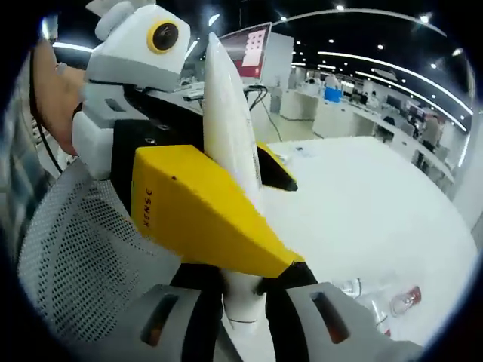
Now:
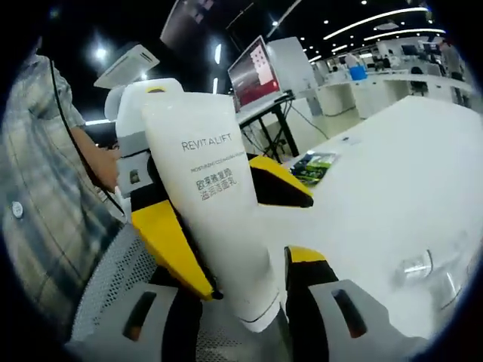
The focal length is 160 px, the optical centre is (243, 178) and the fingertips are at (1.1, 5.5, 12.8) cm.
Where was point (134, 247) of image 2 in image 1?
[63, 213]
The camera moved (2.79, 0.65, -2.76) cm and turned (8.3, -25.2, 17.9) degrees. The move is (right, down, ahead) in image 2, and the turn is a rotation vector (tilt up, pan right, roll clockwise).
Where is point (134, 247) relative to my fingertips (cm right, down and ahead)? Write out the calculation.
Match in image 1: (63, 213)
Lens distortion: too large to triangulate
Estimated depth ~ 13.5 cm
Right of the camera ~ -12.0 cm
Down from the camera ~ 7.7 cm
From the fingertips = (right, down, depth) - fingertips = (-12.0, 7.7, 13.5) - (1.1, 5.5, 12.8) = (-13.1, 2.2, 0.7) cm
Would the fingertips close on that exact spot? no
